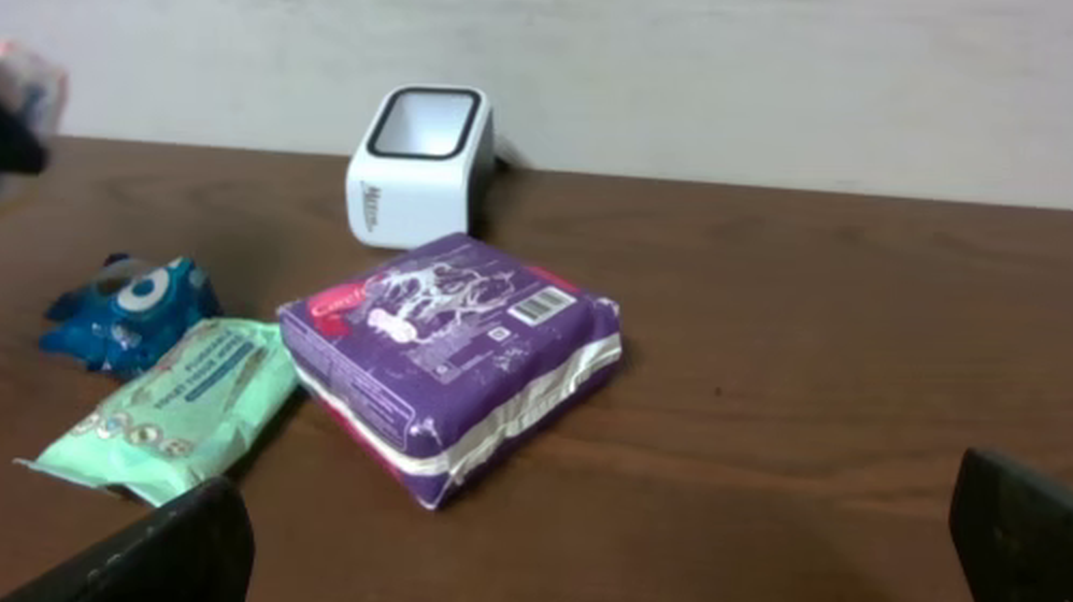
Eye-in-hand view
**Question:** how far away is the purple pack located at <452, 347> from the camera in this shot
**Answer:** 309 mm

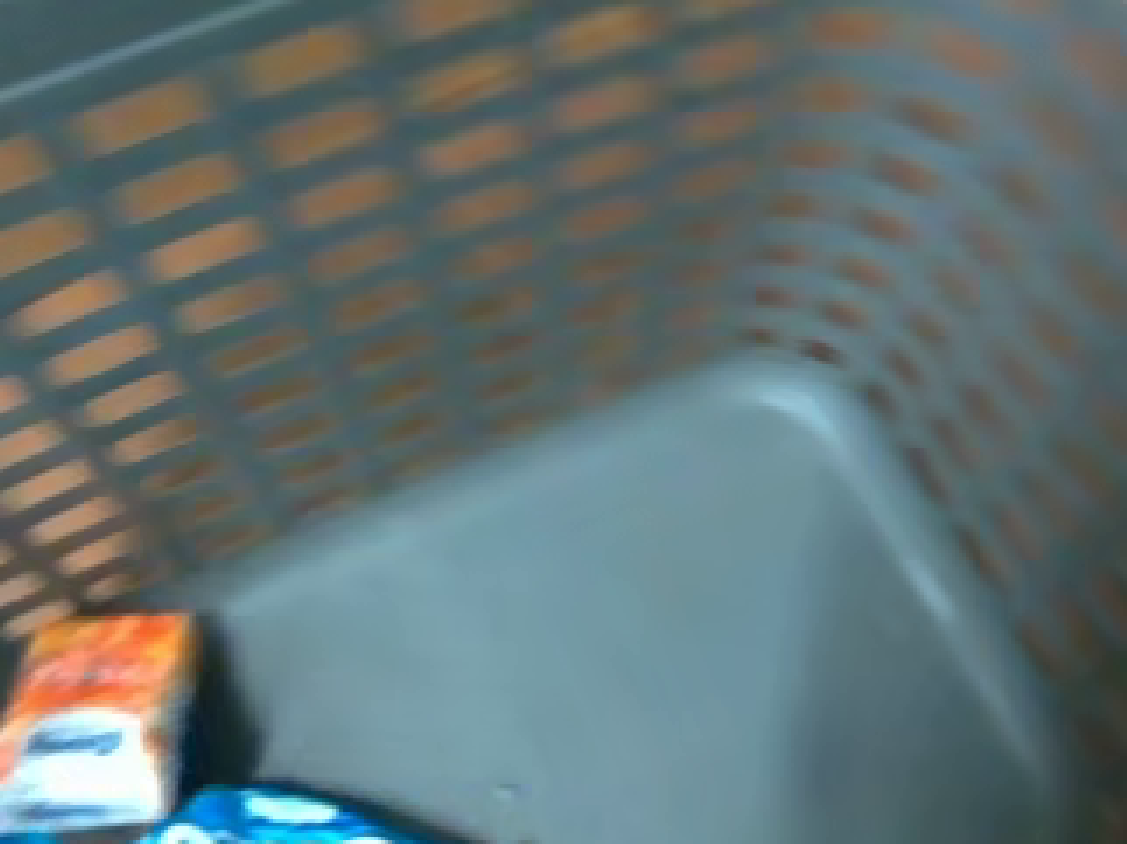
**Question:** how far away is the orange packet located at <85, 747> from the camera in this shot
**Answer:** 346 mm

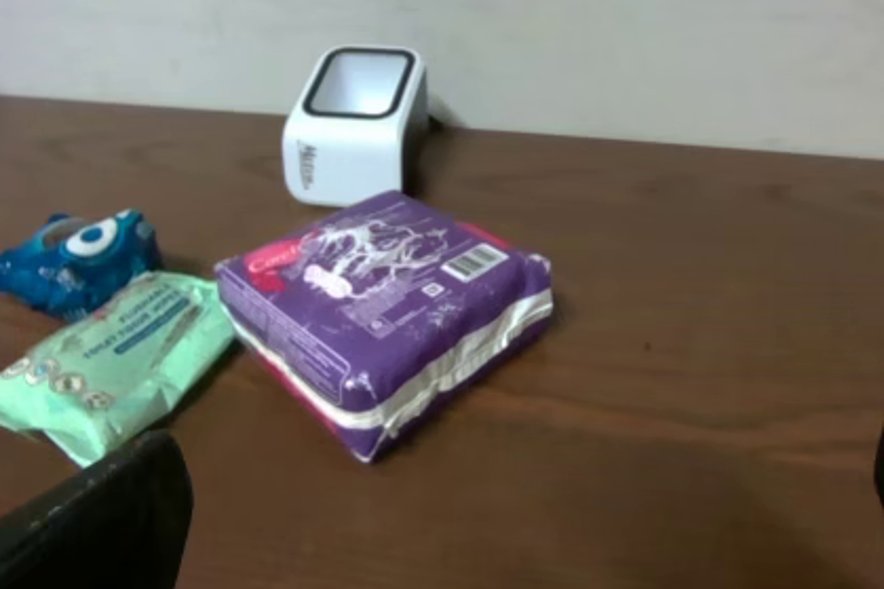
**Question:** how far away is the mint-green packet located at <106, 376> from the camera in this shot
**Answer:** 308 mm

